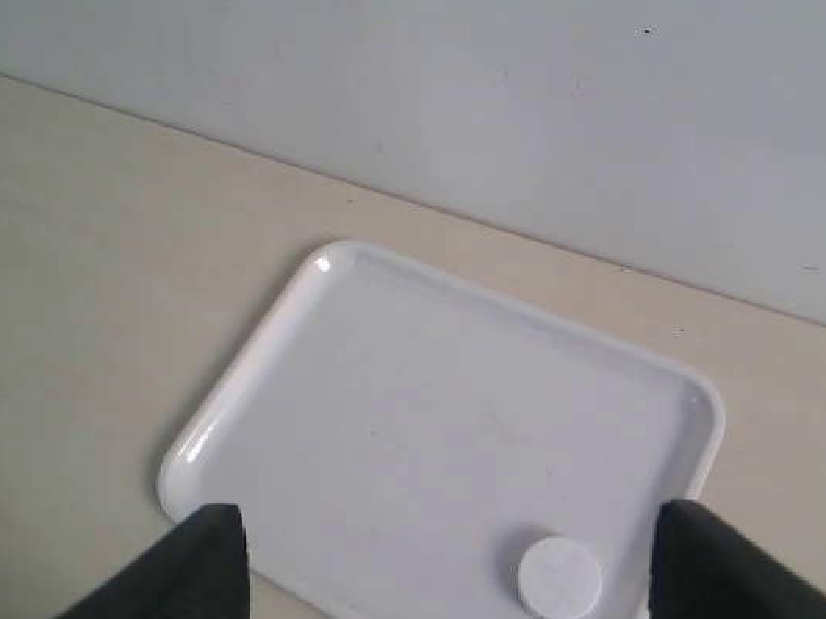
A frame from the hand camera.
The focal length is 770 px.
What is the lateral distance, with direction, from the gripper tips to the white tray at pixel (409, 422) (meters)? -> left 0.017 meters
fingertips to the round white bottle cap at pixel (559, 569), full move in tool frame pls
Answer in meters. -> right 0.057 meters, down 0.158 meters and forward 0.210 meters
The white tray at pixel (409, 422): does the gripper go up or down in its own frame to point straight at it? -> down
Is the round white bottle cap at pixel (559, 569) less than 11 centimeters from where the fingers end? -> no
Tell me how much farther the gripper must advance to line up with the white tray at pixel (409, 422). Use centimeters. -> approx. 28.4 centimeters
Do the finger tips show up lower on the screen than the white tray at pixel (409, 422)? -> yes
